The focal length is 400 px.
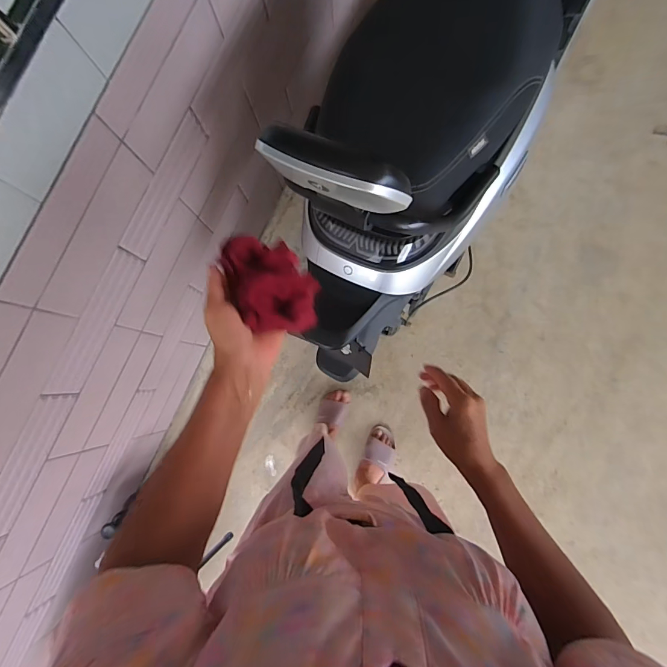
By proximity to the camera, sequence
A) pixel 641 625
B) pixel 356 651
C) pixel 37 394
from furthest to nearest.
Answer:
pixel 641 625 → pixel 37 394 → pixel 356 651

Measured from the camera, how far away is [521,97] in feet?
2.139

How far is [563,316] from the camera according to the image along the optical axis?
4.245ft

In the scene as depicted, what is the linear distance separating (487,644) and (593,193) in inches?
58.21

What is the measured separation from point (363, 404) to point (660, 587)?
1.040 m

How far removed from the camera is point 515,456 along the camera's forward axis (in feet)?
4.075

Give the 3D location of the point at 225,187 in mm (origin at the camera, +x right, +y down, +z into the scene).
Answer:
(-277, -376, 1016)

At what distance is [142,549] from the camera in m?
0.337

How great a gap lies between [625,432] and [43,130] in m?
1.582

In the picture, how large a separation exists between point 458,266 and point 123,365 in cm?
94.2

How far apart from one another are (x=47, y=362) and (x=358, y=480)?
0.858 m

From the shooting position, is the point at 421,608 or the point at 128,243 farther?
the point at 128,243

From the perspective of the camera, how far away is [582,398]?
4.110 ft

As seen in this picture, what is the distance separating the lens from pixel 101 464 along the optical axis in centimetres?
100.1

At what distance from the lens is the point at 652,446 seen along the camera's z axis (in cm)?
121.9

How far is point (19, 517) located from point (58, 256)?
22.09 inches

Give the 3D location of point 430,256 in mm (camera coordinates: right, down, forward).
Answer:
(185, -147, 756)

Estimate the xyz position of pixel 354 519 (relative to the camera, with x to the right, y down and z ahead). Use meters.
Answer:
(0.022, 0.194, 0.411)

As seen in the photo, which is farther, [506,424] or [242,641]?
[506,424]

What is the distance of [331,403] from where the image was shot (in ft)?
4.028

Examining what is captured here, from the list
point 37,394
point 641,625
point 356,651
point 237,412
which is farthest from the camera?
point 641,625

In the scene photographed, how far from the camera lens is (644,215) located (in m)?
1.350
